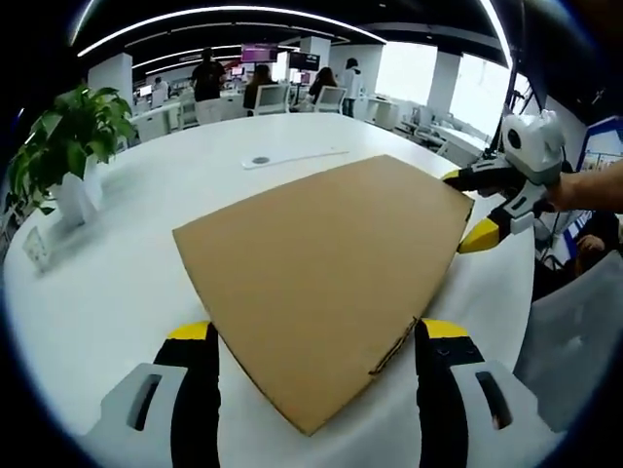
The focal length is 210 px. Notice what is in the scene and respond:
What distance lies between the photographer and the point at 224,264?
0.107 meters

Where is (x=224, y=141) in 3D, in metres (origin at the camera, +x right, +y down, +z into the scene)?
(-0.290, -0.279, 0.543)

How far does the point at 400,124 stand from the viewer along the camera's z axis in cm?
397.3

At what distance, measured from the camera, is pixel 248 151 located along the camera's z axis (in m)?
0.481

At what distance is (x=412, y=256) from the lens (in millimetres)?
126

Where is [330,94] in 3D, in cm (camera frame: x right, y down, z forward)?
(17.1, -201.6, 251.6)

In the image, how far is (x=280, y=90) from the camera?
2.114 meters

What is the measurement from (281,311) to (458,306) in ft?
0.747

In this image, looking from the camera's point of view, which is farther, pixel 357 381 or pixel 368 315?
pixel 368 315

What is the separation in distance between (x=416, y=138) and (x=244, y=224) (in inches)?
169.86

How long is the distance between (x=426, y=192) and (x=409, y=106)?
516.7cm

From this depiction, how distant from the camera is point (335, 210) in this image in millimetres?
149

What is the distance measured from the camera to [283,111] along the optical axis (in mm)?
2416

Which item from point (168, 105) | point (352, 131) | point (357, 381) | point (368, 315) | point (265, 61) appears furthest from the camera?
point (265, 61)

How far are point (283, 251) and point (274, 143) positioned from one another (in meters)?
0.504

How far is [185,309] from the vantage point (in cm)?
17.0

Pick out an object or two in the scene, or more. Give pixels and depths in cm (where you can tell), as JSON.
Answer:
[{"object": "potted green plant", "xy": [67, 146]}, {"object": "round white table", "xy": [117, 283]}, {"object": "shut brown cardboard shoe box", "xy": [322, 274], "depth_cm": 10.9}, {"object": "flat white cable strip", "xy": [293, 158]}]

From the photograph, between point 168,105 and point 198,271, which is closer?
point 198,271
